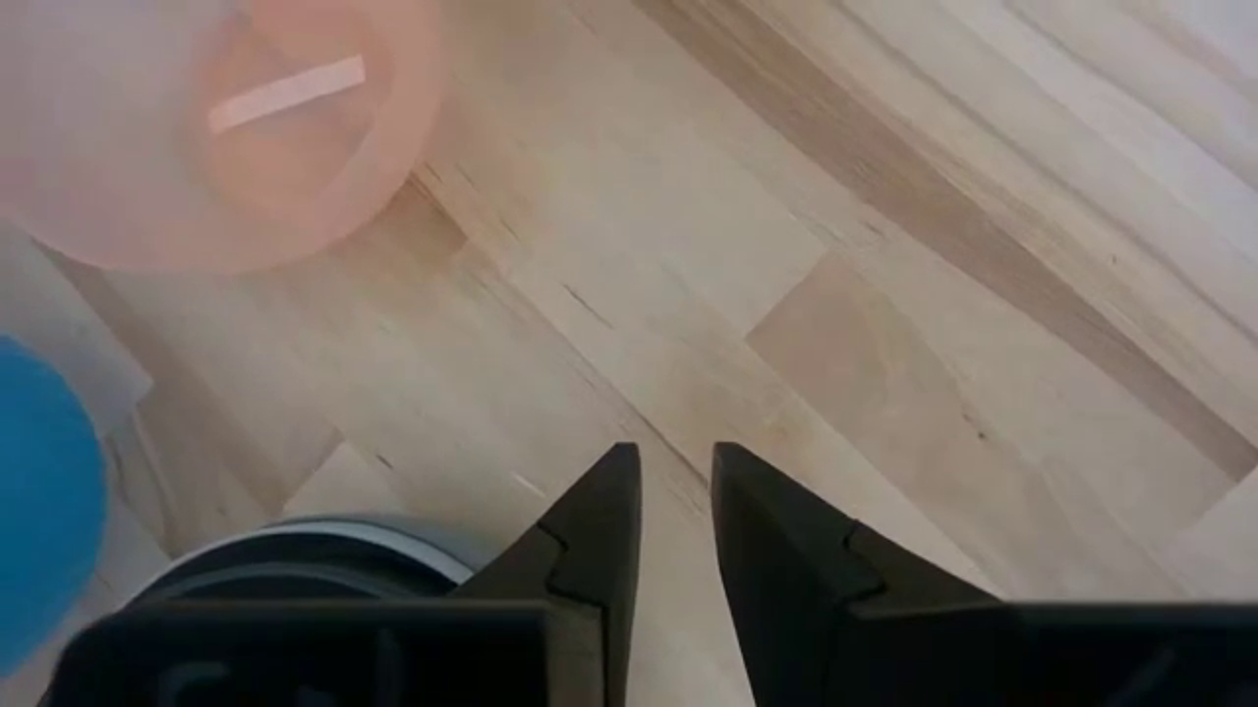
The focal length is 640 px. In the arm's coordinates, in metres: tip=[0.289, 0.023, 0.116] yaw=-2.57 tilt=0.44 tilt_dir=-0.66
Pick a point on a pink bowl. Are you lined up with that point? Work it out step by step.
Pink bowl: pixel (217, 126)
Going straight down, the gripper lands at: (708, 427)
Gap right in the picture ~ -0.207 m
Gap up in the picture ~ 0.126 m
Picture right, in the arm's axes = (cos(yaw), sin(yaw)) = (cos(-2.57), sin(-2.57)) = (-0.841, -0.541)
Picture up, in the arm's axes = (-sin(yaw), cos(yaw)) = (0.541, -0.841)
Move = gap right * picture right + gap up * picture up = -0.207 * (-0.841, -0.541) + 0.126 * (0.541, -0.841) = (0.242, 0.006) m
Target = tip + move = (0.289, 0.023) + (0.242, 0.006) = (0.531, 0.029) m
Length of the move = sqrt(0.242**2 + 0.006**2) = 0.242 m
Lined up (within 0.02 m)? 0.242 >= 0.02, so no
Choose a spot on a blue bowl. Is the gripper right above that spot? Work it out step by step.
Blue bowl: pixel (50, 450)
Going straight down, the gripper lands at: (708, 427)
Gap right in the picture ~ -0.240 m
Gap up in the picture ~ -0.009 m
Picture right, in the arm's axes = (cos(yaw), sin(yaw)) = (cos(-2.57), sin(-2.57)) = (-0.841, -0.541)
Picture up, in the arm's axes = (-sin(yaw), cos(yaw)) = (0.541, -0.841)
Move = gap right * picture right + gap up * picture up = -0.240 * (-0.841, -0.541) + (-0.009) * (0.541, -0.841) = (0.197, 0.137) m
Target = tip + move = (0.289, 0.023) + (0.197, 0.137) = (0.486, 0.160) m
Length of the move = sqrt(0.197**2 + 0.137**2) = 0.240 m
Lined up (within 0.02 m)? 0.240 >= 0.02, so no
